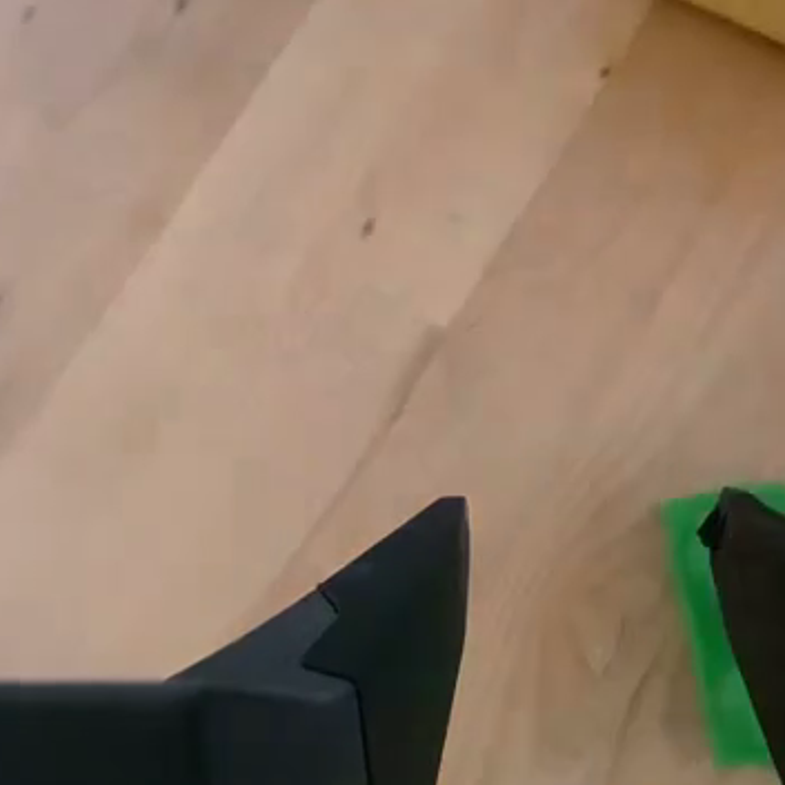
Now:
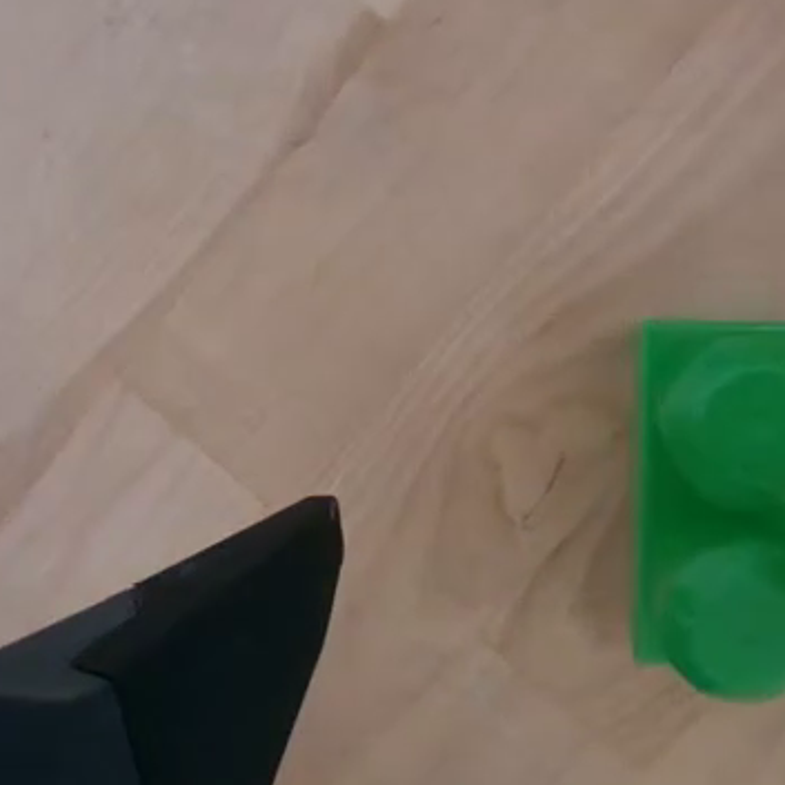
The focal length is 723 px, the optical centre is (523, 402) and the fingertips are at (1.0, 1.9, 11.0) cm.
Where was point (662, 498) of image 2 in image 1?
[708, 626]
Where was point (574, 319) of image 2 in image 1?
[614, 508]
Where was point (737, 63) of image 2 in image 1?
[690, 311]
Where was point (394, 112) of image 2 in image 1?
[461, 387]
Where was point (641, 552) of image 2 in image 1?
[703, 674]
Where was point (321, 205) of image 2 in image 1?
[417, 458]
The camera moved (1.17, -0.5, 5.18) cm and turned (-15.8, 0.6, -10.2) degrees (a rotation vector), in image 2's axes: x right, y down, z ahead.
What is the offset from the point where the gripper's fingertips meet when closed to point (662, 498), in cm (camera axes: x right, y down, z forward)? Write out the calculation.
Same point in image 1: (708, 626)
Lens distortion: small
With the camera's turn undone = (708, 626) rotated by (15.8, -0.6, 10.2) degrees = (668, 447)
Disparity in y = 447 - 498 = -51 px
Pixels from centre = 447 - 402 = 45 px
Depth = (focal length · move down - pixels from centre · move ahead) / disparity = (723 · (-0.5) - 45 · 5.18) / (-51) = (-361.5 - 233.1) / (-51) = -594.6 / (-51) = 11.7 cm
Right of the camera = (x - centre x) · depth / focal length = (662 - 523) · 11.7 / 723 = 2.2 cm
Down from the camera = (y - centre y) · depth / focal length = (498 - 402) · 11.7 / 723 = 1.6 cm
From the fingertips = (right, down, depth) - fingertips = (2.2, 1.6, 11.7) - (1.0, 1.9, 11.0) = (1.2, -0.3, 0.7) cm
Between the fingers? maybe
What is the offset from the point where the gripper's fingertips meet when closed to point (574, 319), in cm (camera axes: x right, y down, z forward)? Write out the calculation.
Same point in image 1: (614, 508)
Lens distortion: small
With the camera's turn undone = (614, 508) rotated by (15.8, -0.6, 10.2) degrees = (604, 322)
Disparity in x = 604 - 574 = 30 px
Pixels from centre = 604 - 523 = 81 px
Depth = (focal length · move right - pixels from centre · move ahead) / disparity = (723 · 1.17 - 81 · 5.18) / 30 = (845.91 - 419.58) / 30 = 426.33 / 30 = 14.2 cm
Right of the camera = (x - centre x) · depth / focal length = (574 - 523) · 14.2 / 723 = 1.0 cm
Down from the camera = (y - centre y) · depth / focal length = (319 - 402) · 14.2 / 723 = -1.6 cm
From the fingertips = (right, down, depth) - fingertips = (1.0, -1.6, 14.2) - (1.0, 1.9, 11.0) = (0.0, -3.5, 3.2) cm
Between the fingers? no
